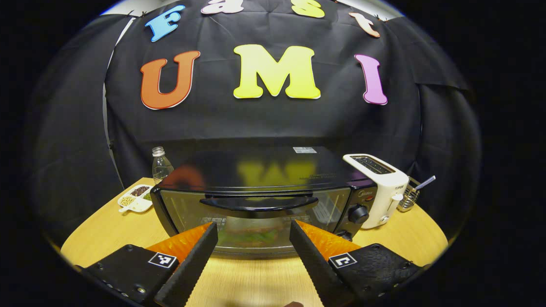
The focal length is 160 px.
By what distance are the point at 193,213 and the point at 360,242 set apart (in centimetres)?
34.0

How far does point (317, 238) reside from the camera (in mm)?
104

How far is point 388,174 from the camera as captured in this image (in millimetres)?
269

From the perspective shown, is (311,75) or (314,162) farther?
(311,75)

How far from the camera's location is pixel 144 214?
0.29m

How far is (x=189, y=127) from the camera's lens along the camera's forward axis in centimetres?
51.9

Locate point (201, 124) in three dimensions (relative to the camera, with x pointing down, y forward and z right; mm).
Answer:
(-122, 524, -261)

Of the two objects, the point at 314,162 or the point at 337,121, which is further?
the point at 337,121

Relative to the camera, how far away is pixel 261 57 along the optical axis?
0.49 meters

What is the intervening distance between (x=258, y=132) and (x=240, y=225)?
0.42 meters

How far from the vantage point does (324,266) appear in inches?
2.48

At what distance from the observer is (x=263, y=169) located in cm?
22.6

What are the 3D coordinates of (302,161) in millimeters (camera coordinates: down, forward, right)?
(15, 258, 50)

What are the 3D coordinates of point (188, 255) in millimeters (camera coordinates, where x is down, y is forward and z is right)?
(75, 69, -52)

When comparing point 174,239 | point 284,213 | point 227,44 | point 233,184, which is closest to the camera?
point 174,239

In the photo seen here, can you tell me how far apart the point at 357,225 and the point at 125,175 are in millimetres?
972

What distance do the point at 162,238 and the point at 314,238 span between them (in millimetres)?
337

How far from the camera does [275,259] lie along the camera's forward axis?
0.744ft

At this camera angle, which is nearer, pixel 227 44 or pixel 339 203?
pixel 339 203

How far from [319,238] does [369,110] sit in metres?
0.66

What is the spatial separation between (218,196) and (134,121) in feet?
2.20

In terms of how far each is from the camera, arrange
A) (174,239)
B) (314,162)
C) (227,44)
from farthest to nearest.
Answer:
(227,44) → (314,162) → (174,239)

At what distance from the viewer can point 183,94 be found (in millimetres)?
487
